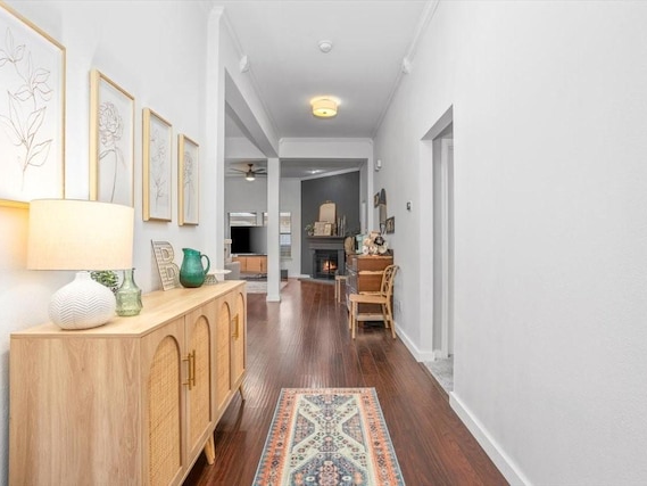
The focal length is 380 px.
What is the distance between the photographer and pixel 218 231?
3.13 meters

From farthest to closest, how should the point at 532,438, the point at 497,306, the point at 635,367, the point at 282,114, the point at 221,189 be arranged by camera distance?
the point at 282,114
the point at 221,189
the point at 497,306
the point at 532,438
the point at 635,367

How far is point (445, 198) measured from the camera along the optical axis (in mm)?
3689

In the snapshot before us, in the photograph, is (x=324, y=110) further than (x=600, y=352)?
Yes

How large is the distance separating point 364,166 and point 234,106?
14.9ft

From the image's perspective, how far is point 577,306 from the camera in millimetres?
1308

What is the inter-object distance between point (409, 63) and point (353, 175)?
230 inches

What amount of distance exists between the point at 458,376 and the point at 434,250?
4.89ft

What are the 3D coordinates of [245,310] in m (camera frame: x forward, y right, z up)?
(2.75, -0.57, -0.49)

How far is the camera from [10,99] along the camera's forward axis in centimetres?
119

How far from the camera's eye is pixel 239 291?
8.46ft

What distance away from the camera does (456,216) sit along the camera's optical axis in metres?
2.60

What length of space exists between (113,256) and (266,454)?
53.8 inches

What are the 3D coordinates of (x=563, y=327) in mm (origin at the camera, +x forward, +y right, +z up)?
(1382, 874, -306)

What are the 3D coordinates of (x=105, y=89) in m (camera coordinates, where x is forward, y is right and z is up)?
(1.68, -0.97, 0.68)

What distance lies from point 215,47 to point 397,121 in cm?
243

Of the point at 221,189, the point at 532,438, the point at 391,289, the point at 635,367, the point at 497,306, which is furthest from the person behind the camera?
the point at 391,289

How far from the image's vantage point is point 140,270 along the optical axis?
2.02 metres

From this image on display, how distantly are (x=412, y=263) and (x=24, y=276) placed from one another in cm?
333

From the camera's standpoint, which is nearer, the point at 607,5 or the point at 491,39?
the point at 607,5

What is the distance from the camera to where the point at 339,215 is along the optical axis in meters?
10.1

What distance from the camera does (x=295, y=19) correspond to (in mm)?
3251

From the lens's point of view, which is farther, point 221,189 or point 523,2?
point 221,189
